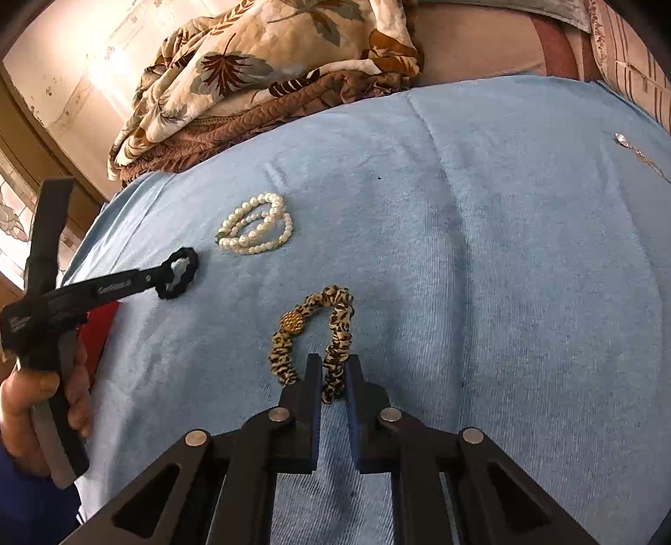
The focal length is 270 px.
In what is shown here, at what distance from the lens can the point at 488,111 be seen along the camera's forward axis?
224 mm

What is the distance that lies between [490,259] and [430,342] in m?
0.059

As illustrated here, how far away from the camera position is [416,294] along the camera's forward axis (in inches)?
5.35

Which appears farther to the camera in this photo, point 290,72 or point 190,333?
point 290,72

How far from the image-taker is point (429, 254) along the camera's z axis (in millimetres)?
148

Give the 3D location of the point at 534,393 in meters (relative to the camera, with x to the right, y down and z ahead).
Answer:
(0.087, 0.050, 0.084)

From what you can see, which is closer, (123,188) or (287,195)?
(287,195)

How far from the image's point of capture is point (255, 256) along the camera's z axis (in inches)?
8.03

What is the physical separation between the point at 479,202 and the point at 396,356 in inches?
4.58

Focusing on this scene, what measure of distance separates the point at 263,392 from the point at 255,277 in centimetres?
8.7

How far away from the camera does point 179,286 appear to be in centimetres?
21.0

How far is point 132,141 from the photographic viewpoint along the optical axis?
16.07 inches

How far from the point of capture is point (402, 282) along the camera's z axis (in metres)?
0.144

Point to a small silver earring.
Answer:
(639, 154)

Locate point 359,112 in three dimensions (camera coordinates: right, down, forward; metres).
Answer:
(0.033, -0.218, 0.315)

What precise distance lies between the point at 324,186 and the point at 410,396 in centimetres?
18.1

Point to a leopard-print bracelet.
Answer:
[309, 326]

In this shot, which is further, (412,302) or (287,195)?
(287,195)

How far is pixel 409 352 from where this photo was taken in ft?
0.390
